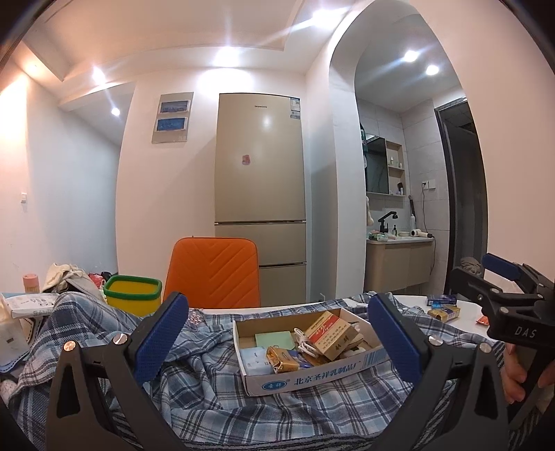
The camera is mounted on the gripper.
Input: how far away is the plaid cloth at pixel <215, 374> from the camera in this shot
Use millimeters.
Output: About 244 millimeters.
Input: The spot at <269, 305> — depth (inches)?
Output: Its depth is about 47.6 inches.
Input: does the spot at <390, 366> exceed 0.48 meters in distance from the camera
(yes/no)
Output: no
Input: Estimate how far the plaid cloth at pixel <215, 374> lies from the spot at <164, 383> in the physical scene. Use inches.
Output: About 3.0 inches apart.
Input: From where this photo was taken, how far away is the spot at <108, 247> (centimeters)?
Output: Estimated at 255.3 centimeters.
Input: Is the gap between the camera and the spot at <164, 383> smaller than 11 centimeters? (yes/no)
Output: no
